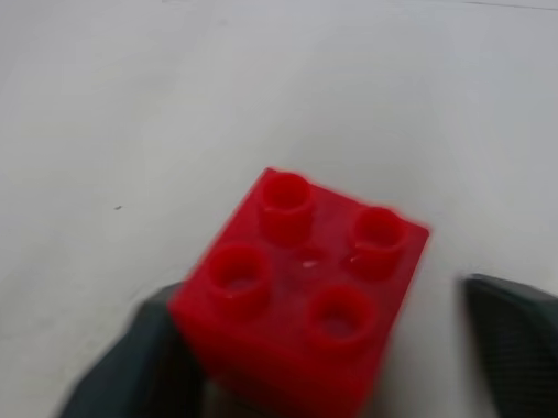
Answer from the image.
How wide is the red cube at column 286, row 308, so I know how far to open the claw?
about 3.2 centimetres
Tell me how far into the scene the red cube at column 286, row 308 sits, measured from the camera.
about 6.9 centimetres
